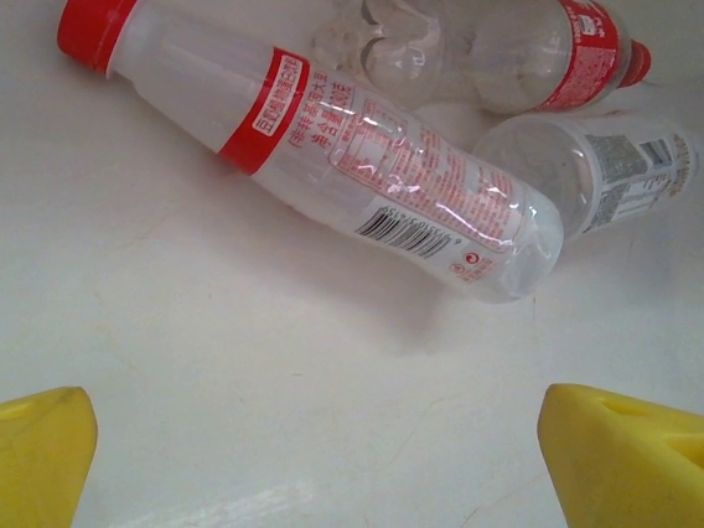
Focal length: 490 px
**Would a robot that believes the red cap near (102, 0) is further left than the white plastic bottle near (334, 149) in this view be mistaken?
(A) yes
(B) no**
(B) no

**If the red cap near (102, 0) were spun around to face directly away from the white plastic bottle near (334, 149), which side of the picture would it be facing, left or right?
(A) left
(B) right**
(A) left

